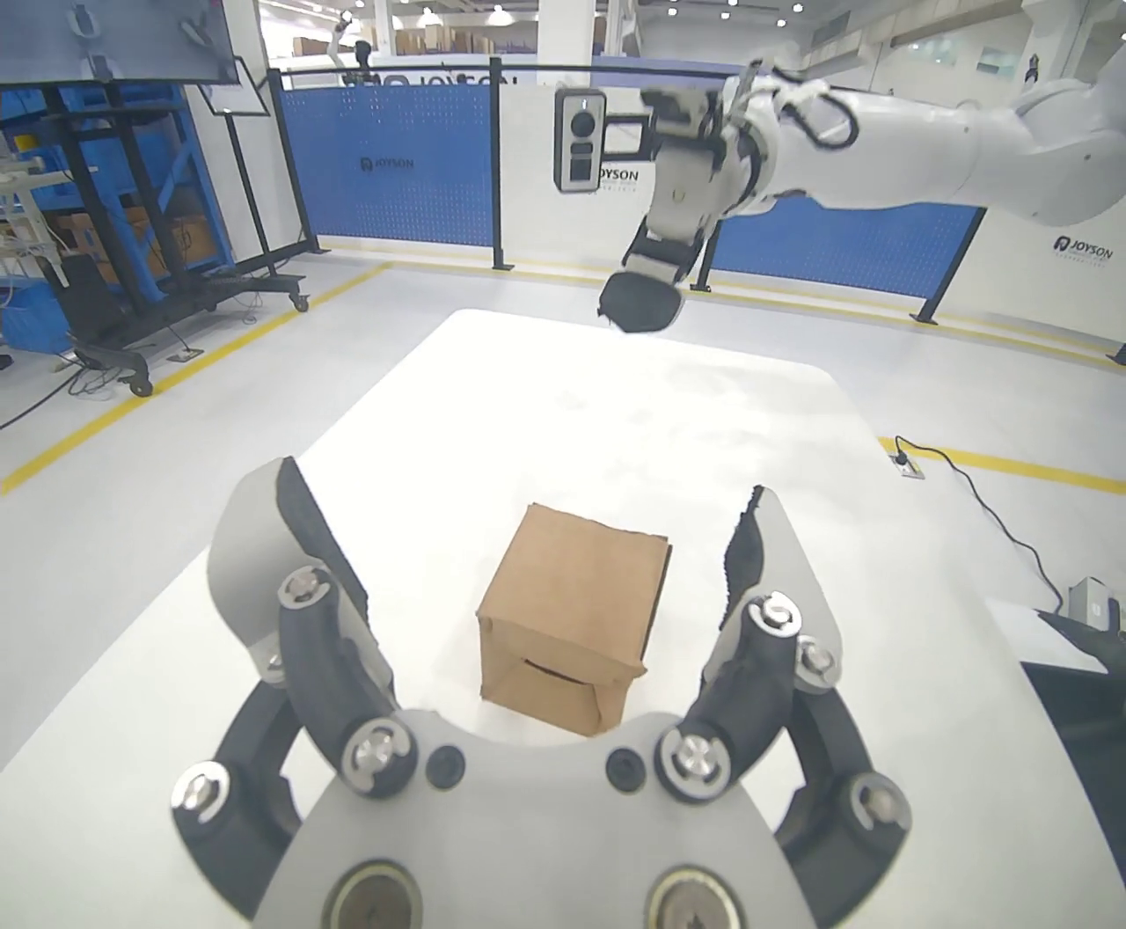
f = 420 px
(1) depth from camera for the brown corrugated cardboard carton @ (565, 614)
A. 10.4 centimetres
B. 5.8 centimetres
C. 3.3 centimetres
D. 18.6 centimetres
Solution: D
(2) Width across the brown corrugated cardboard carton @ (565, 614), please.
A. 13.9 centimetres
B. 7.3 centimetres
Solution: B
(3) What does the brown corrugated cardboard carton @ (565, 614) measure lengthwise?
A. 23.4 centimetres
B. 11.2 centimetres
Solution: B
